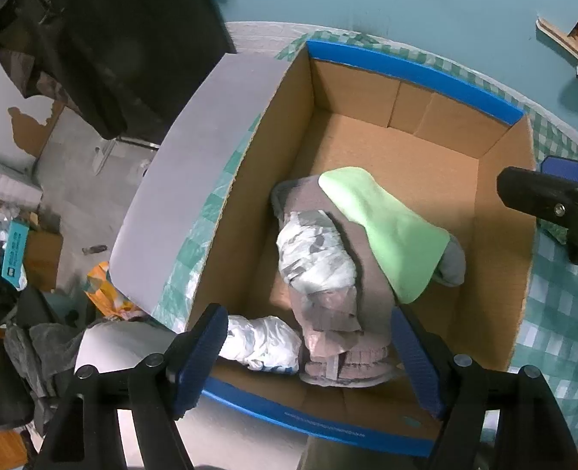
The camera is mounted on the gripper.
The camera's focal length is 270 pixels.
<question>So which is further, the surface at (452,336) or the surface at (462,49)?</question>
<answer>the surface at (462,49)</answer>
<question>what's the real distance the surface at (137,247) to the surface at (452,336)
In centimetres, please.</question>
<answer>about 37.6 centimetres</answer>
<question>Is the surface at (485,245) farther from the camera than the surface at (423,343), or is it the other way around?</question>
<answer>the surface at (485,245)</answer>
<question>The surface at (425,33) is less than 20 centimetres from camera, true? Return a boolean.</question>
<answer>false</answer>
